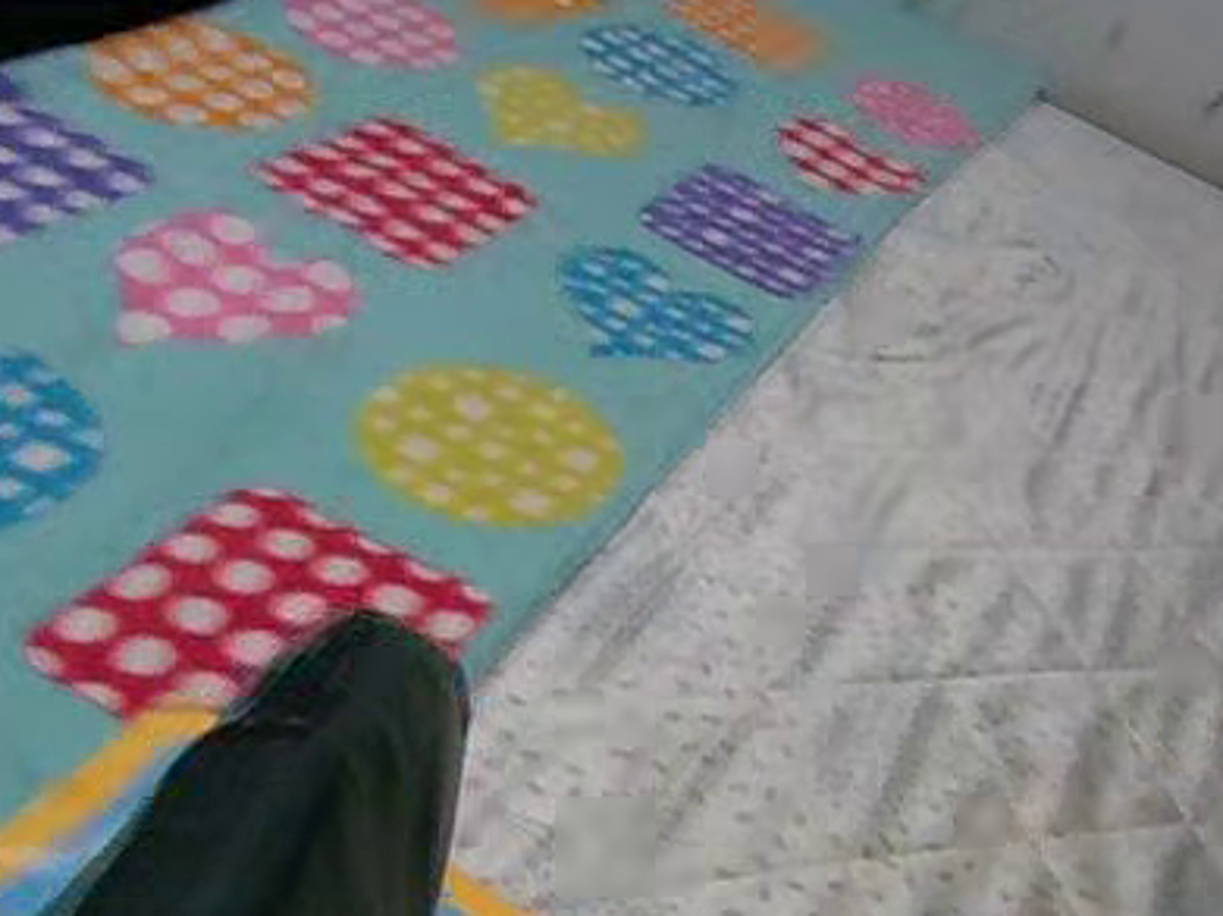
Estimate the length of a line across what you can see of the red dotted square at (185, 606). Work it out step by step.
Real span: about 15.7 cm
Opposite edges: (27, 640), (410, 558)
Span in the image = sqrt((410 - 27)^2 + (640 - 558)^2) = 392 px
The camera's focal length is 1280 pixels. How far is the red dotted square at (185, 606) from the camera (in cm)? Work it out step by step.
Depth = focal length * real span / span in the image = 1280 * 15.7 / 392 = 51.3 cm
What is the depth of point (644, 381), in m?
0.75
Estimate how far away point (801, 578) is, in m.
0.67
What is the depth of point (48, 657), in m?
0.49
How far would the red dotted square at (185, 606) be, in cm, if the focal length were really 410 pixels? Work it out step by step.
Depth = focal length * real span / span in the image = 410 * 15.7 / 392 = 16.4 cm
